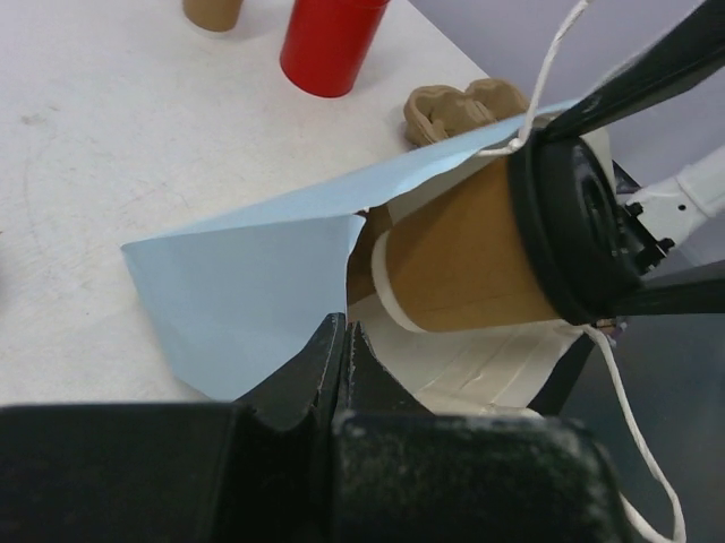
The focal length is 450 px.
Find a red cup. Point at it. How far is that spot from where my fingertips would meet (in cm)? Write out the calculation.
Where the fingertips would meet: pixel (345, 327), depth ≈ 14.9 cm
Red cup: pixel (331, 33), depth ≈ 50.5 cm
Forward = object depth − fingertip depth = 50.5 − 14.9 = 35.6 cm
Right of the fingertips ≈ -2.8 cm
Down from the fingertips ≈ -29.5 cm
Distance = √(forward² + right² + down²) = √(35.6² + (-2.8)² + (-29.5)²) = 46.3 cm
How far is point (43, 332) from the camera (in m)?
0.352
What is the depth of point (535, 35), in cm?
72.3
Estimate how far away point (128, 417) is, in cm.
3.3
